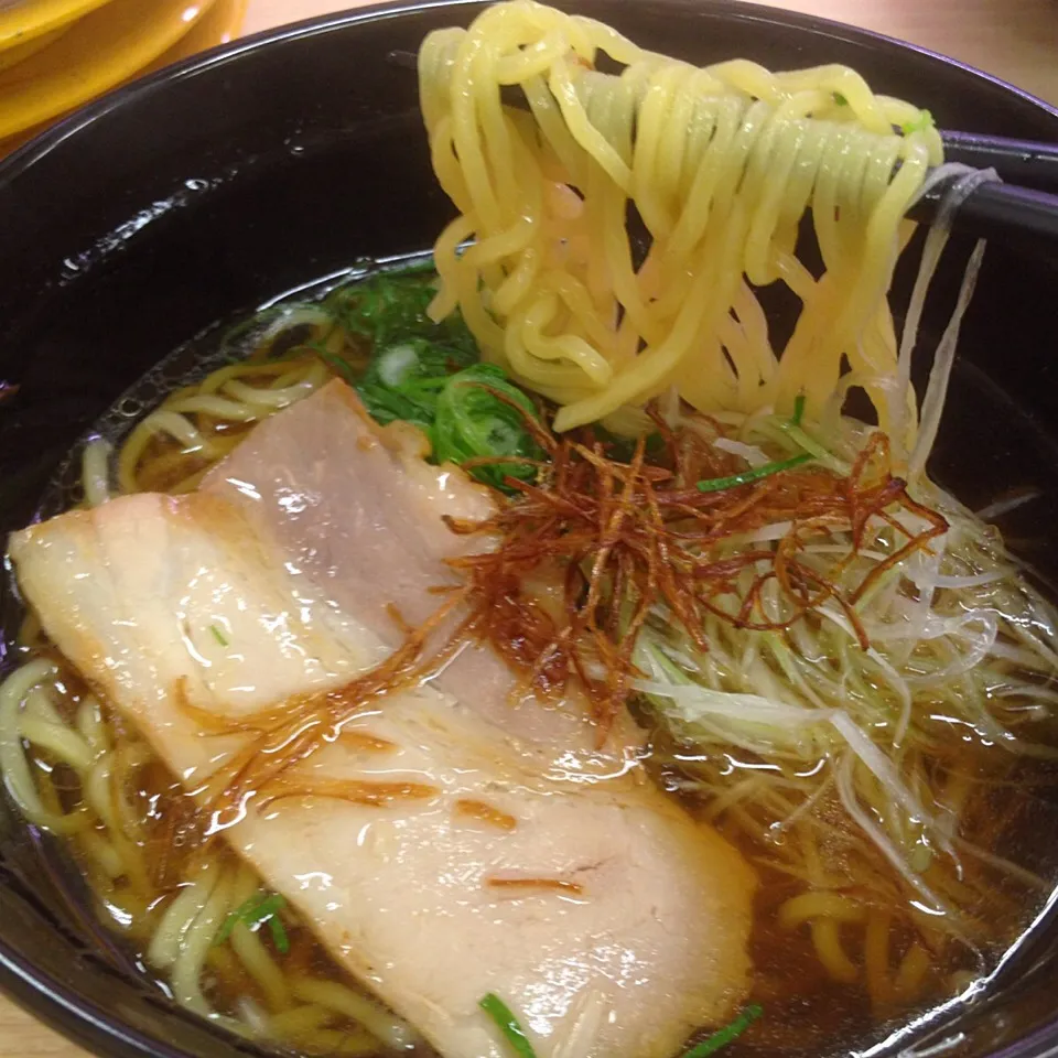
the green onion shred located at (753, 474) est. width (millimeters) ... 2
